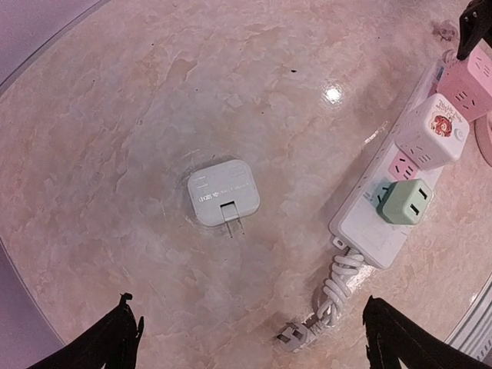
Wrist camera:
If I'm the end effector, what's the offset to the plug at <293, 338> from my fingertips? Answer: Right: 4.7 centimeters; down: 16.3 centimeters; forward: 9.0 centimeters
